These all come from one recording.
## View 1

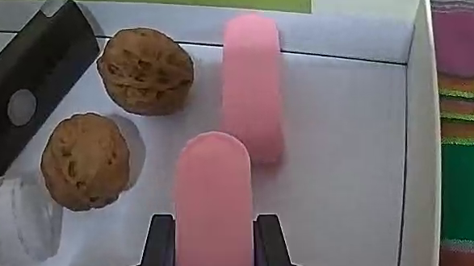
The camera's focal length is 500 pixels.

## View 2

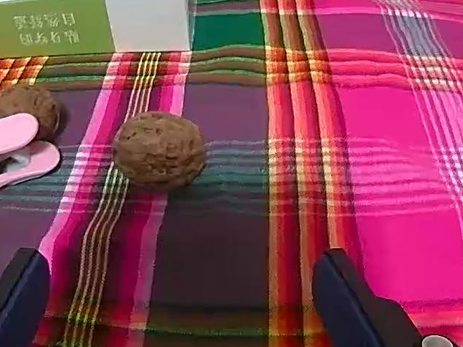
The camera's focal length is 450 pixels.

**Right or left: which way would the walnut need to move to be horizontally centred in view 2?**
Right.

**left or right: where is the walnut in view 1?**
Left.

